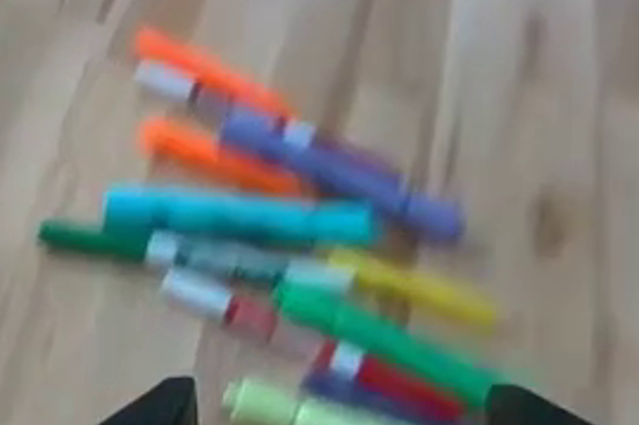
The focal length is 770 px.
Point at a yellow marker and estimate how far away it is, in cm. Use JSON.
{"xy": [428, 290], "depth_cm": 34.8}
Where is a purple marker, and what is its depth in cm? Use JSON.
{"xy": [433, 214], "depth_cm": 36.3}
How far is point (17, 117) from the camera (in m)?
0.357
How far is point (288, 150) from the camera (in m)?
0.362
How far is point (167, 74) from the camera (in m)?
0.379
